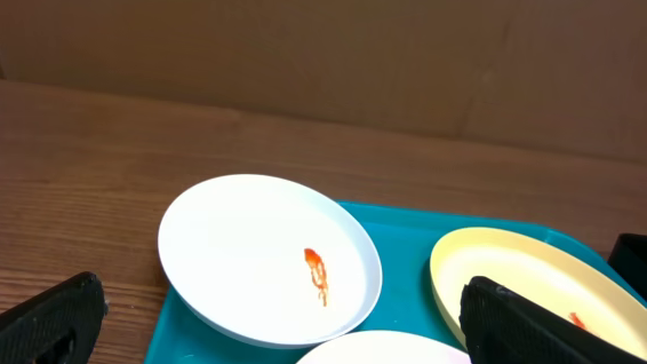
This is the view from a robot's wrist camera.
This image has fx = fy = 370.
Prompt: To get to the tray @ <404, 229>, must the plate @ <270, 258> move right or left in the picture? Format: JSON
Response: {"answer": "right"}

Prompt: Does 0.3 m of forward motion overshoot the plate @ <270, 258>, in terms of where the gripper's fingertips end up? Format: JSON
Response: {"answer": true}

